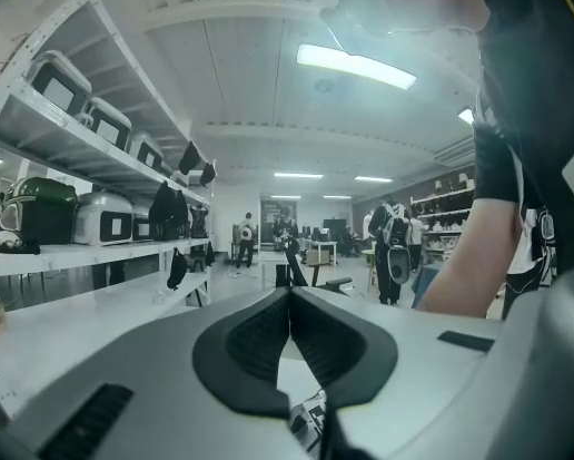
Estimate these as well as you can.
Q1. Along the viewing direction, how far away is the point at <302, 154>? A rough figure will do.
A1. 3.4 m

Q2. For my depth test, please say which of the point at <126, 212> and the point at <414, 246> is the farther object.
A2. The point at <414, 246>

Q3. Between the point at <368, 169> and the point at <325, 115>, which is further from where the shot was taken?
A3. The point at <368, 169>

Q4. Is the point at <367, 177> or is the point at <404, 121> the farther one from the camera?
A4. The point at <367, 177>

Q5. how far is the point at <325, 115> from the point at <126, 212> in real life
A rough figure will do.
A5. 2.6 m

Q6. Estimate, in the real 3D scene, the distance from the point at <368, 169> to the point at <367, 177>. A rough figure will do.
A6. 0.3 m

